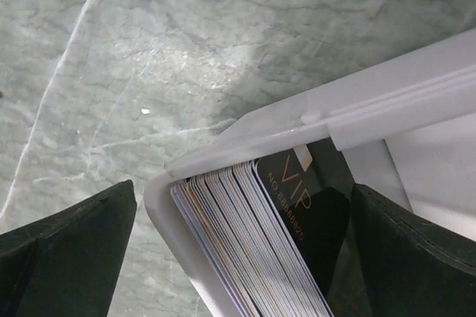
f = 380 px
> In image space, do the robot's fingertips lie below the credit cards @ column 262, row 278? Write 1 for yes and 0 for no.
0
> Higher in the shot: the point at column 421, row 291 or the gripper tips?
the gripper tips
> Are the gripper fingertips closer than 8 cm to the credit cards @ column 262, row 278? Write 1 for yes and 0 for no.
1
